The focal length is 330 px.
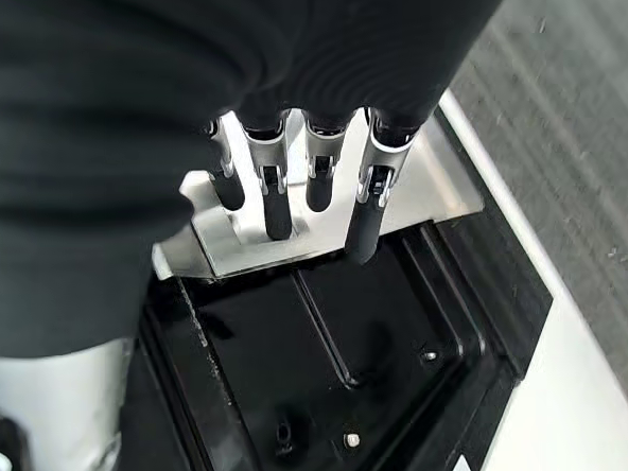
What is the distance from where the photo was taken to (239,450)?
0.12 metres

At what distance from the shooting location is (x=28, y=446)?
0.213 feet

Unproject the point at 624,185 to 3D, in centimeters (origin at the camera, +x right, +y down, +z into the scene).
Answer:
(42.5, -6.8, 48.5)

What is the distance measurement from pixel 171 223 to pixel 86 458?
0.216 feet

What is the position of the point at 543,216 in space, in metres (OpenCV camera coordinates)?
(0.344, -0.027, 0.527)

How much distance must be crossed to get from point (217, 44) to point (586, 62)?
2.062ft

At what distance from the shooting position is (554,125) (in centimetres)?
52.8

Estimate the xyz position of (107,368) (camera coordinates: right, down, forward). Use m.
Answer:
(-0.044, 0.028, 0.067)

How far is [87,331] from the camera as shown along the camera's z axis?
0.06m

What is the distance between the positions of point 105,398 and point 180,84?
68 millimetres

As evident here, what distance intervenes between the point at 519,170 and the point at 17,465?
2.094ft

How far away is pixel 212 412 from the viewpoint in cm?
12.3

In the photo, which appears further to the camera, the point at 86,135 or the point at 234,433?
the point at 234,433

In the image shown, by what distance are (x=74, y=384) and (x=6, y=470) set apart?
3.0 cm

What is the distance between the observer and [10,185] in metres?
0.04

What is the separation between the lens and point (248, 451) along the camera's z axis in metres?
0.13

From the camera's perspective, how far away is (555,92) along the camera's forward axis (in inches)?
20.53

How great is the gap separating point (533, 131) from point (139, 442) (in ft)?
2.08

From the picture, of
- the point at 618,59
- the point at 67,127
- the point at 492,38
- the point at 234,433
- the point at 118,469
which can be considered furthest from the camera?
the point at 492,38

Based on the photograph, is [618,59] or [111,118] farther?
[618,59]

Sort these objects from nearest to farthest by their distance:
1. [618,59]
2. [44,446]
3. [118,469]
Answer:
1. [44,446]
2. [118,469]
3. [618,59]

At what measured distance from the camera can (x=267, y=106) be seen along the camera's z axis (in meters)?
0.08

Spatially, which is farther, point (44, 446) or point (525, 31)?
point (525, 31)
